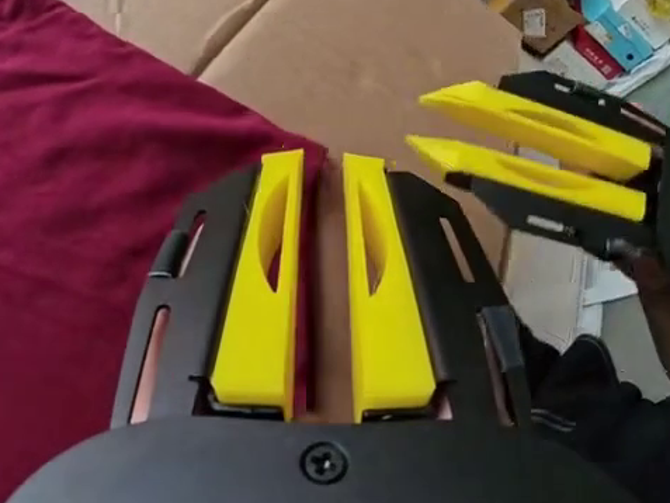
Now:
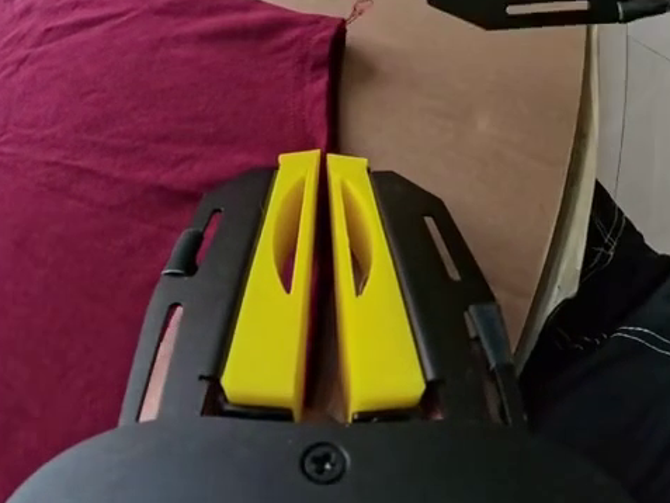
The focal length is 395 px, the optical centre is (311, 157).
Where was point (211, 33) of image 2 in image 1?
[188, 135]
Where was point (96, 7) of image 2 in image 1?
[43, 59]
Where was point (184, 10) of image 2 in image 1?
[155, 95]
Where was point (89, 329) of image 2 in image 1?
hidden
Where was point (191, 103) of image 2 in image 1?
[169, 218]
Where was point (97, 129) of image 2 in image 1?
[56, 233]
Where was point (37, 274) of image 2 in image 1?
out of view
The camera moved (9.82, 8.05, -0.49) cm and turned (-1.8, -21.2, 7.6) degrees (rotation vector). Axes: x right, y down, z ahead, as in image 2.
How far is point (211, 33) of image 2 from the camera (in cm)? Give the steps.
Same point in image 1: (188, 135)
Lens distortion: small
Corrected for the turn = (188, 135) rotated by (1.8, 21.2, -7.6) degrees = (335, 130)
Shift in x = 335 - 211 = 124 px
Pixels from centre = 335 - 311 = 24 px
Depth = (focal length * move right - pixels from centre * move ahead) / shift = (395 * 9.82 - 24 * (-0.49)) / 124 = (3878.9 - (-11.76)) / 124 = 3890.66 / 124 = 31.4 cm
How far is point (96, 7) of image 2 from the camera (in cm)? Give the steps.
Same point in image 1: (43, 59)
Lens distortion: too large to triangulate
Depth by eye: about 34.0 cm
